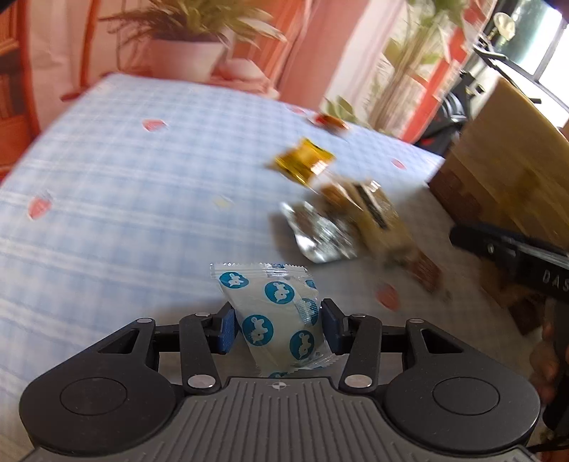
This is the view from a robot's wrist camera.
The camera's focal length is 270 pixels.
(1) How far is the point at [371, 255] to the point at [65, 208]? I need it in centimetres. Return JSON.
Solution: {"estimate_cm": 27.9}
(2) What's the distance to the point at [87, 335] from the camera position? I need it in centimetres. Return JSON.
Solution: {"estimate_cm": 13.0}
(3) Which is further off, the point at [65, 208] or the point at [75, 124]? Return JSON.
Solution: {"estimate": "point at [75, 124]"}
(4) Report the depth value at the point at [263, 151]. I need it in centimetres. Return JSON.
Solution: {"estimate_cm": 28.7}
